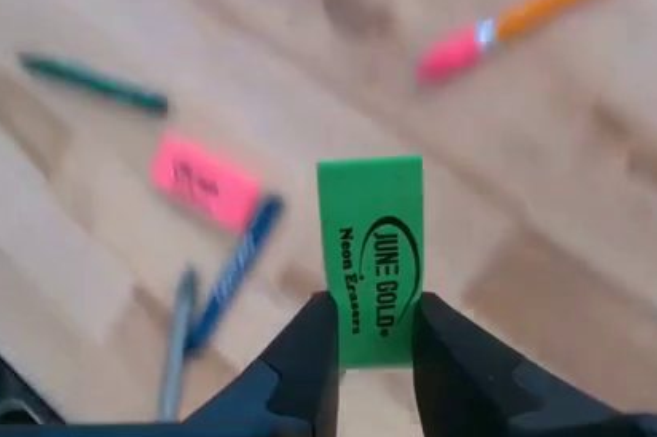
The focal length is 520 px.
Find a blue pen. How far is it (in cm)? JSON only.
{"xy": [232, 265], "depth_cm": 22.9}
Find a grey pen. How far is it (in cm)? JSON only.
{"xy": [179, 330], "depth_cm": 24.0}
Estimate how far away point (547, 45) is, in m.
0.18
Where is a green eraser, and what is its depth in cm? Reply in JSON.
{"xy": [370, 259], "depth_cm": 9.6}
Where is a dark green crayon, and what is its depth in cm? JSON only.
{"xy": [98, 83], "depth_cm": 24.3}
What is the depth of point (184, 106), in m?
0.23
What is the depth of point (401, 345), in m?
0.10
